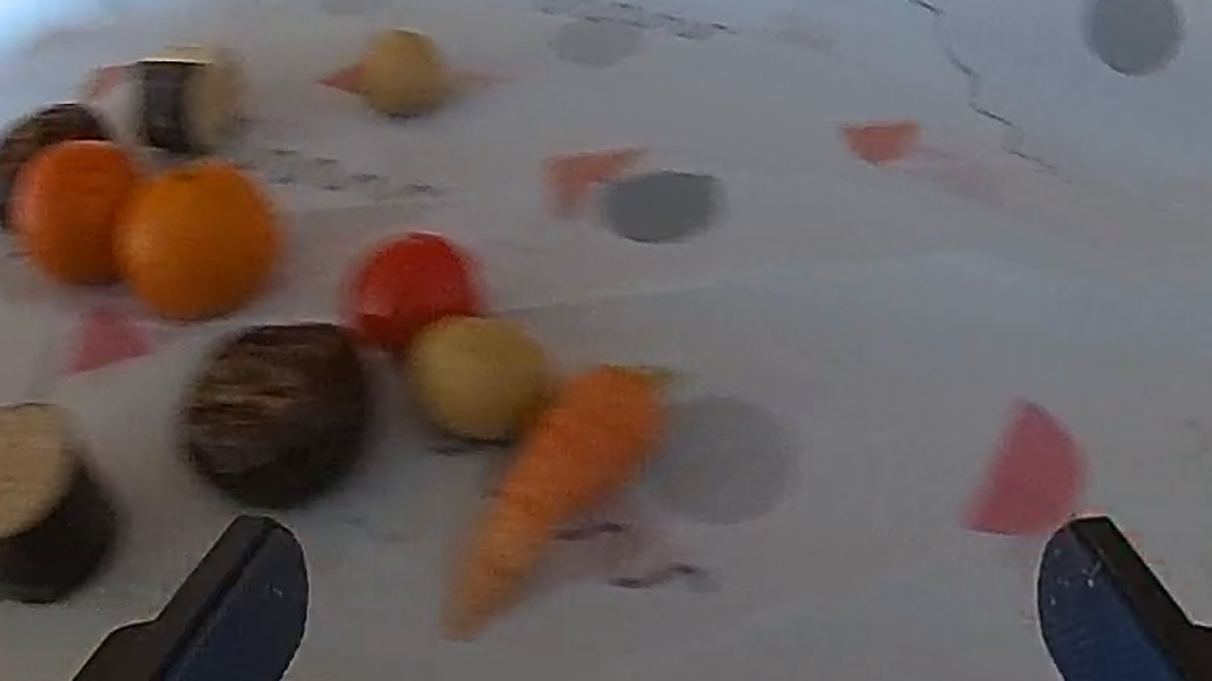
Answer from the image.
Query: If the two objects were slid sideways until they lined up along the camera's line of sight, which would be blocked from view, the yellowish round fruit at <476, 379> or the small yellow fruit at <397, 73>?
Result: the small yellow fruit
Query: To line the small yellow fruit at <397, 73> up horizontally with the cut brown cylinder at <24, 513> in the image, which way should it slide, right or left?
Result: left
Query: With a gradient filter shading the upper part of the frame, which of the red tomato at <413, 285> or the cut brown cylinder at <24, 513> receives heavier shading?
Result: the red tomato
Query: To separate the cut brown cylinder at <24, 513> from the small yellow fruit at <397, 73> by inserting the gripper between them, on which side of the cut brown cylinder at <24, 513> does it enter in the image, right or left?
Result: right
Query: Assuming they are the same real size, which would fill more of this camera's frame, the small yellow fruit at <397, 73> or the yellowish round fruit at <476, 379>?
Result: the yellowish round fruit
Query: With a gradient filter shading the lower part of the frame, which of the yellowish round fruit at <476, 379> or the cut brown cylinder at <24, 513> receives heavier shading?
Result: the cut brown cylinder
